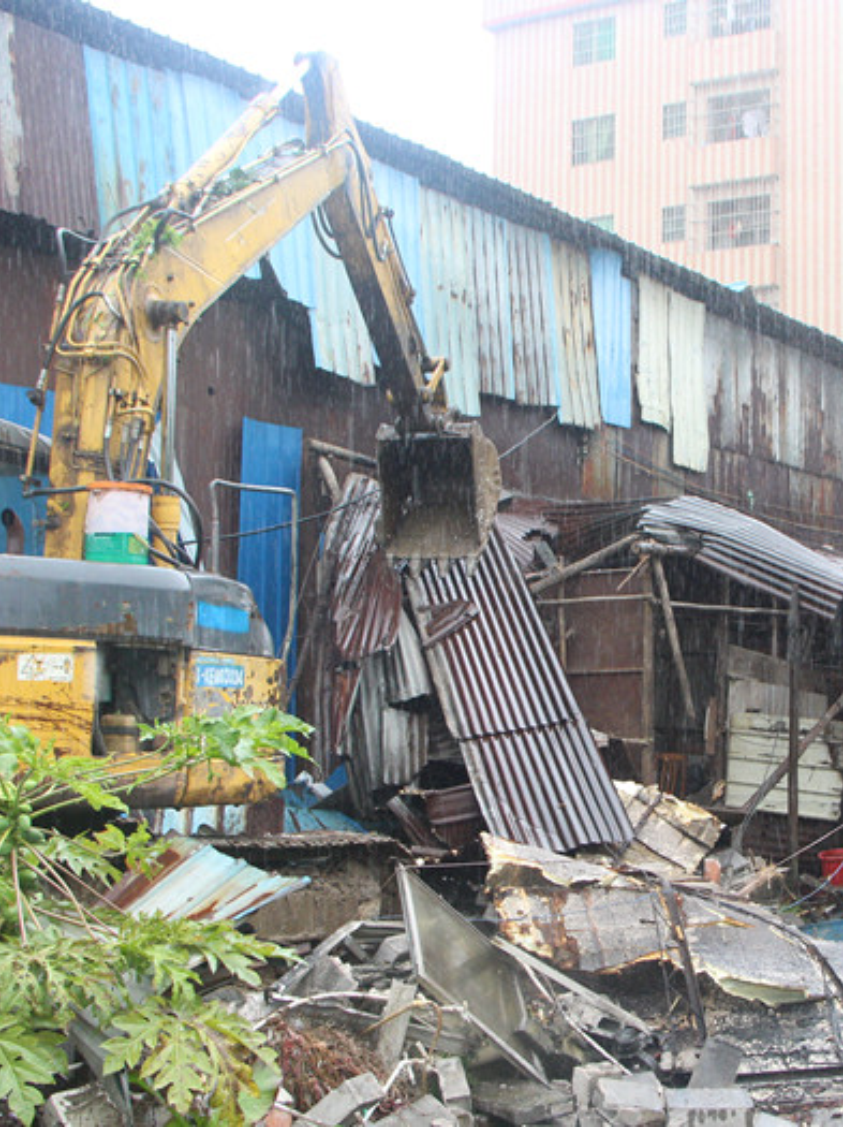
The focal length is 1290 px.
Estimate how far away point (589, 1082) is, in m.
5.445
